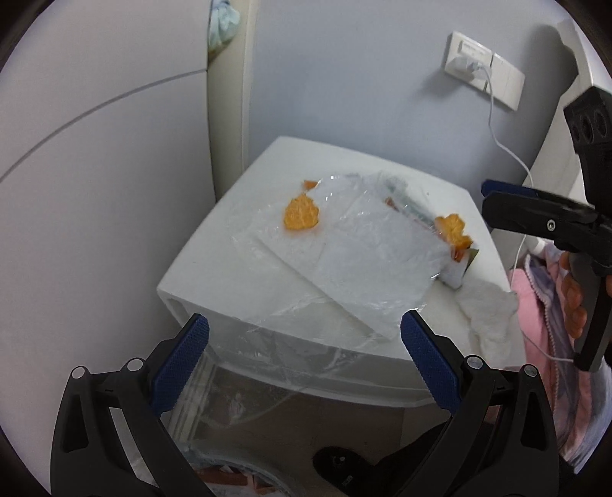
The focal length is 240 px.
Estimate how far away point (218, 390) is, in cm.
52.8
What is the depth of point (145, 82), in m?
0.173
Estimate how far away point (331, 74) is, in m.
0.317
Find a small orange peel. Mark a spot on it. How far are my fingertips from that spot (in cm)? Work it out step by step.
Where the fingertips would meet: pixel (303, 308), depth ≈ 13.1 cm
Small orange peel: pixel (300, 213), depth ≈ 20.8 cm
Ahead = object depth − fingertip depth = 20.8 − 13.1 = 7.7 cm
Right of the fingertips ≈ -0.2 cm
Down from the fingertips ≈ -6.5 cm
Distance = √(ahead² + right² + down²) = √(7.7² + (-0.2)² + (-6.5)²) = 10.1 cm
